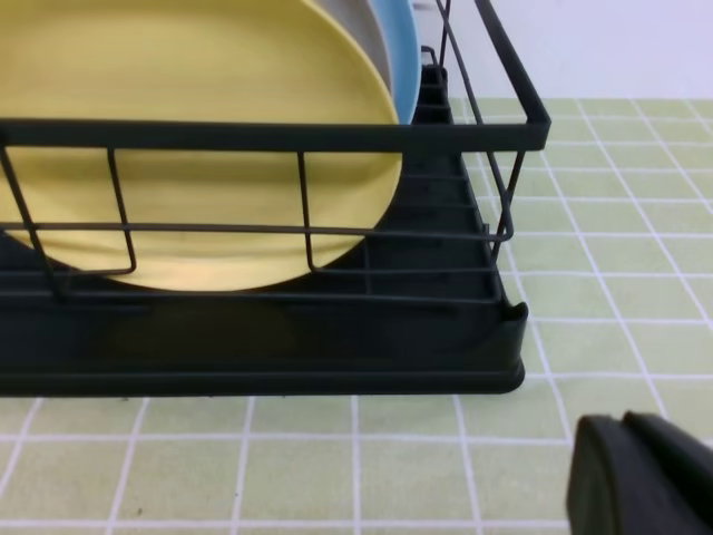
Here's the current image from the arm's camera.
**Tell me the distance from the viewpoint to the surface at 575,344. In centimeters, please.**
about 38.3 cm

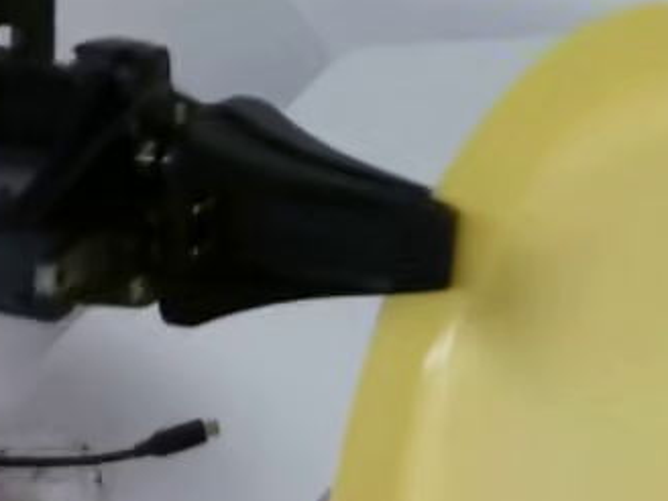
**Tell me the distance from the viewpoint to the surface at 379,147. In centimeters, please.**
about 119.1 cm

